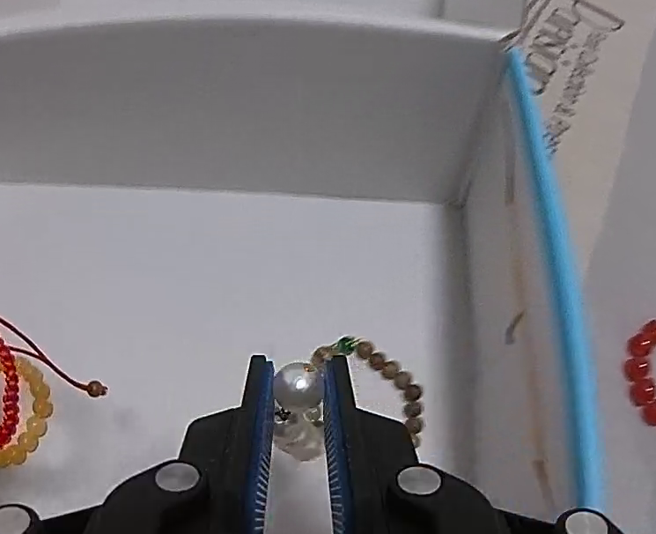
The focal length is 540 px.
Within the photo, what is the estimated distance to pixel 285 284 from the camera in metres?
0.284

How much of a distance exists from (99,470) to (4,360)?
11.6 cm

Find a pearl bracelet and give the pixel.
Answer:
(298, 386)

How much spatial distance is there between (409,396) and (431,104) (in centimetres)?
13.9

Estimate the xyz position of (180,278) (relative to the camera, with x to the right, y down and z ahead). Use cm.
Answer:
(-7.9, 0.7, 28.6)

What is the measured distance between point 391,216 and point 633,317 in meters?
0.153

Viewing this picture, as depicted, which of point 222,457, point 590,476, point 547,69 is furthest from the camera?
point 547,69

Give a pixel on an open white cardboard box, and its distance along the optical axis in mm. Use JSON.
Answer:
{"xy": [200, 126], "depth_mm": 271}

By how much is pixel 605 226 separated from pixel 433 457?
17.9 centimetres

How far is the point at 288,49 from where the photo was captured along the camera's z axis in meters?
0.228

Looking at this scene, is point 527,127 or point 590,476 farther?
point 527,127

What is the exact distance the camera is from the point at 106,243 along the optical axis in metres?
0.296

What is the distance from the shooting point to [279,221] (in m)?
0.304

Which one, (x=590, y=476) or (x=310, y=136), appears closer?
(x=590, y=476)

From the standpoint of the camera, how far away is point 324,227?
0.991 feet

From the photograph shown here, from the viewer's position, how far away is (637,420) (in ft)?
0.797

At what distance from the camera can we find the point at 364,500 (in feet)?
0.249

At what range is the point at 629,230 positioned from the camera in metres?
0.304

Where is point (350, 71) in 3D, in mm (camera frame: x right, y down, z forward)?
(11, -89, 237)
